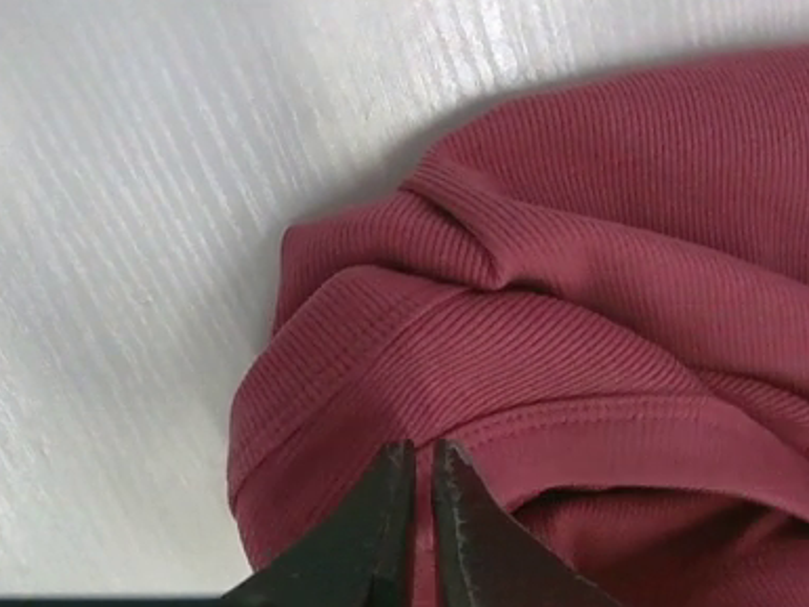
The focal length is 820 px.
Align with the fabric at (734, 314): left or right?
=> The side of the gripper that the fabric at (734, 314) is on is the right.
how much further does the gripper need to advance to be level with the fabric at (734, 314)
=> Only counting the approach direction, the fabric at (734, 314) is forward of the fingertip plane by 4.5 centimeters.
